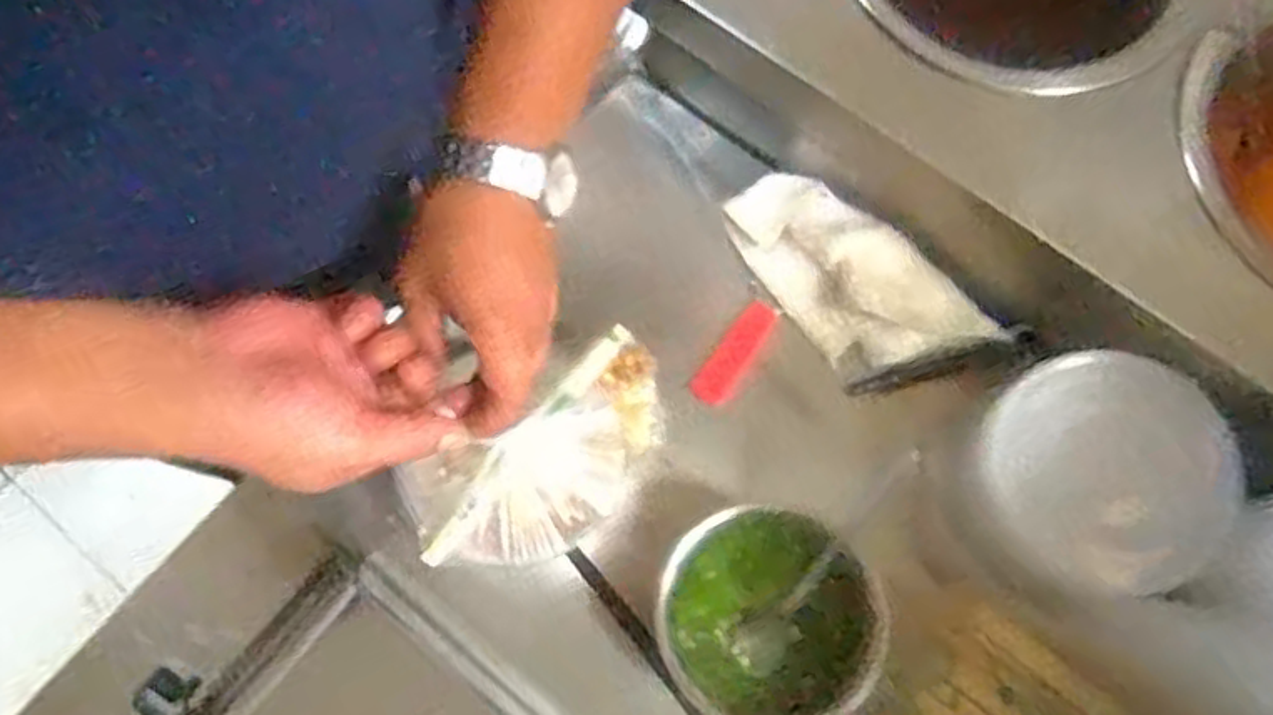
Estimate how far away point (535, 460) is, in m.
0.581
